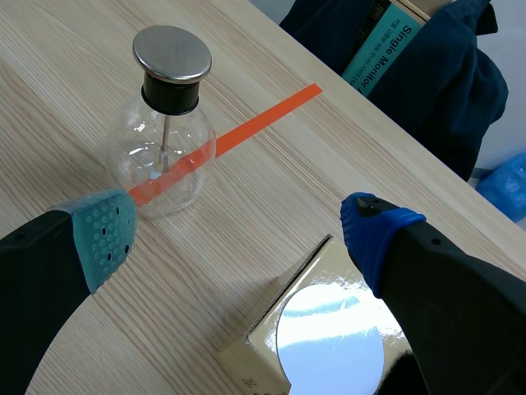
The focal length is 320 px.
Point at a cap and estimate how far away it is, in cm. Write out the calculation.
Pixel: (174, 58)
Edge pixels: (172, 26), (172, 114)
Size in the image = 114 − 26 = 88 px
True size ≈ 5.9 cm
Depth = focal length × true size ÷ size in the image = 320 × 5.9 ÷ 88 = 21.5 cm
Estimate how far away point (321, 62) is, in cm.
53.5
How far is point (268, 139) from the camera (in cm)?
40.6
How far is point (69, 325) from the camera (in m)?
0.245
